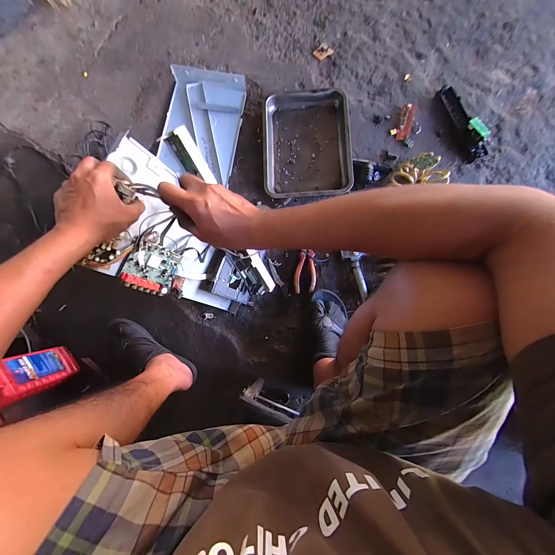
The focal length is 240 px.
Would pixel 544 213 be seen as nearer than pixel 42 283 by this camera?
Yes

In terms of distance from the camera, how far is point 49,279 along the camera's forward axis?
0.287 m

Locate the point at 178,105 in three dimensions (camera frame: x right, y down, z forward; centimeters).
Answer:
(-32.1, -56.0, 77.8)

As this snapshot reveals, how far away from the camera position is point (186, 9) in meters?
0.823

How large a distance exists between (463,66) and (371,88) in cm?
32.6

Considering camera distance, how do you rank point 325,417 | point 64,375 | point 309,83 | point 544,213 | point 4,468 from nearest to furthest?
point 544,213 → point 4,468 → point 325,417 → point 64,375 → point 309,83

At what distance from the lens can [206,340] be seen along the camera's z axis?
2.279 ft

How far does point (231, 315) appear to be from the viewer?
71.0 cm

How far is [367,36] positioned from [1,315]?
119.6cm

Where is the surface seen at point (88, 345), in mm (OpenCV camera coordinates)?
(-555, 200, 704)

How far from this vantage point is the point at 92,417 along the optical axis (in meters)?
0.295

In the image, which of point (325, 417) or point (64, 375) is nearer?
point (325, 417)

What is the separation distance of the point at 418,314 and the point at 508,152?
36.58 inches

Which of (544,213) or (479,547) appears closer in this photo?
(479,547)

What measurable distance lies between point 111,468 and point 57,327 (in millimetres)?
665

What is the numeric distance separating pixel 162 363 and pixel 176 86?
859mm

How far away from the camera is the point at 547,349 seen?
0.144 m

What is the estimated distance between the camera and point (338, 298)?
692mm

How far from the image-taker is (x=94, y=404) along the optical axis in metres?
0.315

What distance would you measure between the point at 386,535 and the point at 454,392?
0.389 feet

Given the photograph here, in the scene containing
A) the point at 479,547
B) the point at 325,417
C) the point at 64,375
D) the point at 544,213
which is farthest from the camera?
the point at 64,375

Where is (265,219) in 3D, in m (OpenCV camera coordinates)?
(-0.016, -0.076, 0.315)

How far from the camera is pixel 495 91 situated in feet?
2.593
